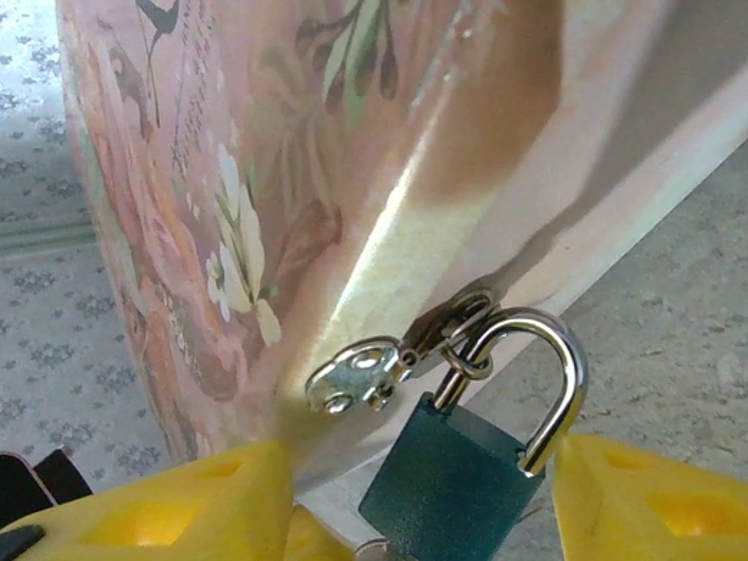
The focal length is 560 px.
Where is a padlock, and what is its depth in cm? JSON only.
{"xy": [458, 482], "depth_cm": 9.4}
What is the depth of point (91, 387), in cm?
75.1
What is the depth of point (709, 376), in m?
0.119
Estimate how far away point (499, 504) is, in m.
0.093
